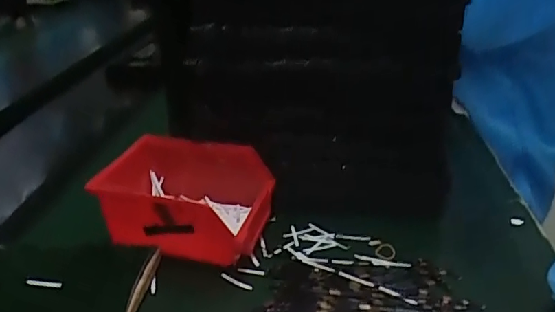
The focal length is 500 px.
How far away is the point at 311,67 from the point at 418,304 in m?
0.221

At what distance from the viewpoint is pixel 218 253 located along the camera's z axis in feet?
1.405

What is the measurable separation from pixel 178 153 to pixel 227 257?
0.131 meters

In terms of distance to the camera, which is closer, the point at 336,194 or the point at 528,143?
the point at 336,194

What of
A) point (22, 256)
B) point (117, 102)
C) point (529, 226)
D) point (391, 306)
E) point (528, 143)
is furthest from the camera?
point (117, 102)

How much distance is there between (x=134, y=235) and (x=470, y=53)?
0.434m

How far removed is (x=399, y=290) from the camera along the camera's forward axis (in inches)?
15.86

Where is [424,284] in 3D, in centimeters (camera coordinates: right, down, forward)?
(12.0, 10.5, 40.6)

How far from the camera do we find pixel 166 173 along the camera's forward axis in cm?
52.2

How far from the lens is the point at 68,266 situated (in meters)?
0.435

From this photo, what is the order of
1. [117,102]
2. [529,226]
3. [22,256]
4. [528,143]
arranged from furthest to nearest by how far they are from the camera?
[117,102] → [528,143] → [529,226] → [22,256]

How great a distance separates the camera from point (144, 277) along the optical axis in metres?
0.407

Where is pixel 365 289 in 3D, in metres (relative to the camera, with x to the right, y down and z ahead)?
(0.072, 0.108, 0.404)

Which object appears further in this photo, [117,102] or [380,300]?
[117,102]

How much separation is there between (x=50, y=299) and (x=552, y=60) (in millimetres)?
803

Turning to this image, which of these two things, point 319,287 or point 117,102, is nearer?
point 319,287

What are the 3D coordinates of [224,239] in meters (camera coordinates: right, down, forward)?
(-0.044, 0.070, 0.417)

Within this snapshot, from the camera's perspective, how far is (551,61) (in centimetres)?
81.3

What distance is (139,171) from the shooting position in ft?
1.725

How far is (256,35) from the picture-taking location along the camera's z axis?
49.1 cm

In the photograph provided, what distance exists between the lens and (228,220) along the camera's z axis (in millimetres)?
493

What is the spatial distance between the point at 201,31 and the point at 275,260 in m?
0.222

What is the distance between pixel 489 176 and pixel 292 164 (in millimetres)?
201
